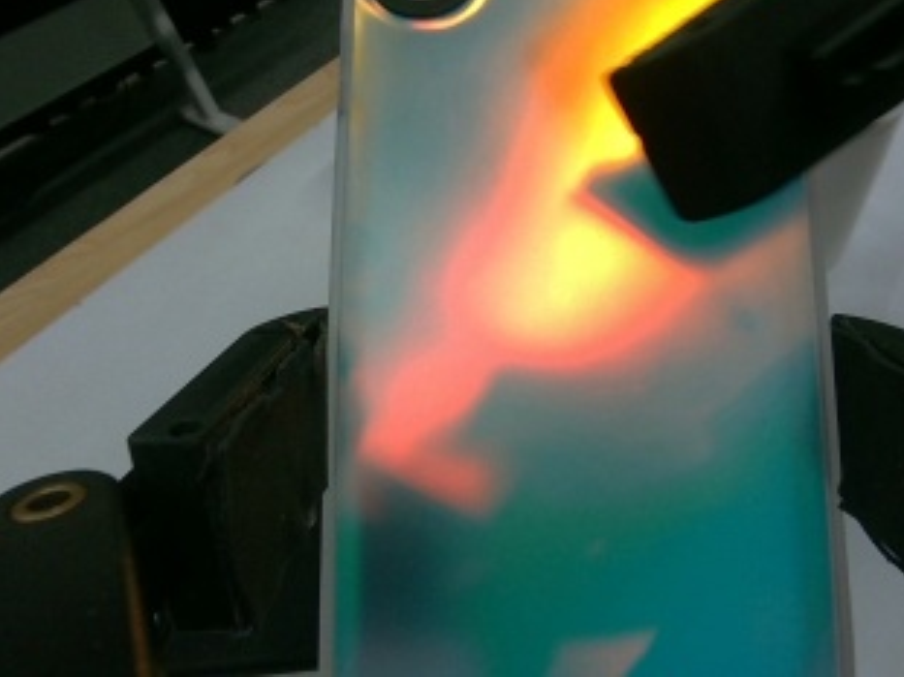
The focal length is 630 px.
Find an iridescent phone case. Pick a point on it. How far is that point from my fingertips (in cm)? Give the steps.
Where the fingertips would meet: pixel (571, 370), depth ≈ 11.4 cm
Iridescent phone case: pixel (582, 498), depth ≈ 8.4 cm
Forward = object depth - fingertip depth = 8.4 - 11.4 = -3.0 cm
Right of the fingertips ≈ -0.1 cm
Down from the fingertips ≈ 1.5 cm
Straight-line distance = sqrt(forward^2 + right^2 + down^2) = sqrt((-3.0)^2 + (-0.1)^2 + 1.5^2) = 3.4 cm
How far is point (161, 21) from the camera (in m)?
1.517
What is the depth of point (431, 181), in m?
0.089
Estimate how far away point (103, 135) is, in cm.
180.7
